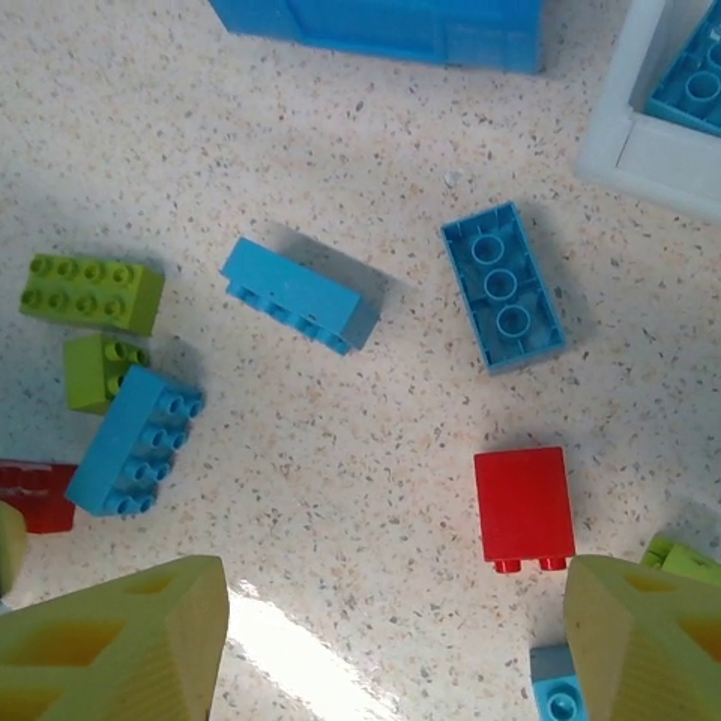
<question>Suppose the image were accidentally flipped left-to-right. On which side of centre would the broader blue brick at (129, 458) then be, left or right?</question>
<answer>Right.</answer>
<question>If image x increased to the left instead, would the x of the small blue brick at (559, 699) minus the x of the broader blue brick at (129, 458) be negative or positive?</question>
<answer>Negative.</answer>
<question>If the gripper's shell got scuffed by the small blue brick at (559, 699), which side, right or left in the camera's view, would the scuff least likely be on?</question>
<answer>Left.</answer>
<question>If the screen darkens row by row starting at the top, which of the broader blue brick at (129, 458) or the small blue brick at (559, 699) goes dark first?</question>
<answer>The broader blue brick.</answer>
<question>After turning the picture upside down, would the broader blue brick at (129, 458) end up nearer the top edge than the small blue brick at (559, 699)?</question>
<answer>No.</answer>
